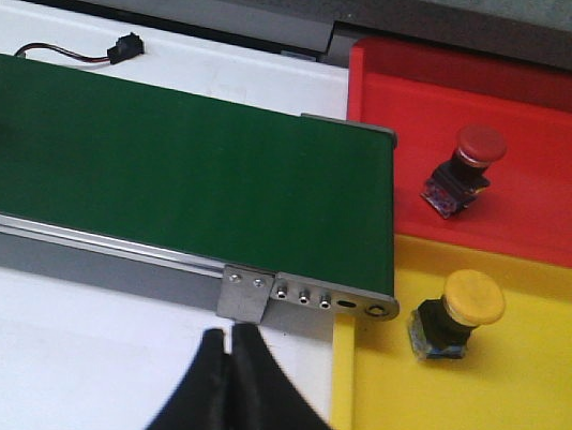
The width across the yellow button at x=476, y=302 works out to 3.7 cm.
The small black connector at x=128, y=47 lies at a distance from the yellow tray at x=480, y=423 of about 45.3 cm.
